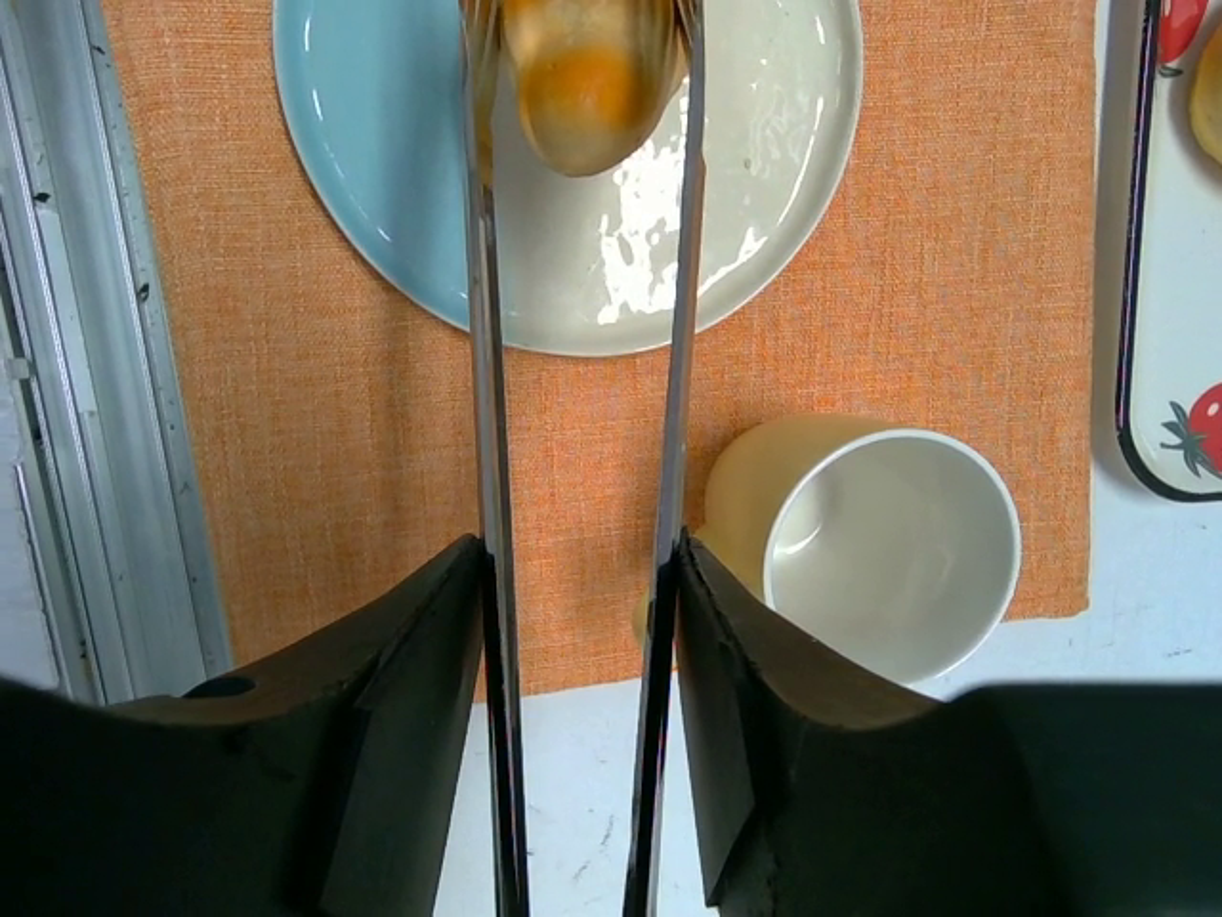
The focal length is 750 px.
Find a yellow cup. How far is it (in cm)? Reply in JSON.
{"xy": [888, 545], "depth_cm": 27.0}
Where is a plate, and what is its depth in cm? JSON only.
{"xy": [764, 172], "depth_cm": 28.3}
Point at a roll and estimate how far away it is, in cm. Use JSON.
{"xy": [583, 67], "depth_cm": 18.5}
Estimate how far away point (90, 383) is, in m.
0.288
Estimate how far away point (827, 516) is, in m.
0.310
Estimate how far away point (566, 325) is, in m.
0.282
